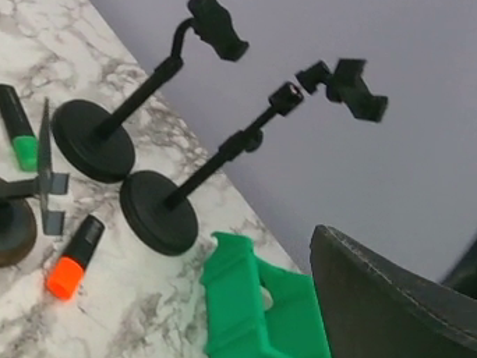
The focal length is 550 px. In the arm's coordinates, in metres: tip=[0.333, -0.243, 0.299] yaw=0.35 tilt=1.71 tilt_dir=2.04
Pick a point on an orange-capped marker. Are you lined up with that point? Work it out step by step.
Orange-capped marker: pixel (63, 280)
Spot straight below the gripper: below the picture
Offset right in the picture ≈ 0.106 m
Offset up in the picture ≈ 0.203 m
Picture right, in the arm's axes = (cos(yaw), sin(yaw)) = (cos(0.35), sin(0.35)) = (0.939, 0.343)
Picture up, in the arm's axes = (-sin(yaw), cos(yaw)) = (-0.343, 0.939)
Move = offset right · picture right + offset up · picture up = 0.106 · (0.939, 0.343) + 0.203 · (-0.343, 0.939) = (0.030, 0.227) m
New position = tip + move = (0.333, -0.243) + (0.030, 0.227) = (0.363, -0.016) m
Distance to move = √(0.030² + 0.227²) = 0.229 m
Lined up (within 0.02 m)? 0.229 ≥ 0.02, so no
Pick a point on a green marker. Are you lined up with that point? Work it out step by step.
Green marker: pixel (20, 131)
Spot straight below the gripper: below the picture
Offset right in the picture ≈ 0.025 m
Offset up in the picture ≈ 0.345 m
Picture right, in the arm's axes = (cos(yaw), sin(yaw)) = (cos(0.35), sin(0.35)) = (0.939, 0.343)
Picture up, in the arm's axes = (-sin(yaw), cos(yaw)) = (-0.343, 0.939)
Move = offset right · picture right + offset up · picture up = 0.025 · (0.939, 0.343) + 0.345 · (-0.343, 0.939) = (-0.095, 0.333) m
New position = tip + move = (0.333, -0.243) + (-0.095, 0.333) = (0.238, 0.090) m
Distance to move = √((-0.095)² + 0.333²) = 0.346 m
Lined up (within 0.02 m)? 0.346 ≥ 0.02, so no
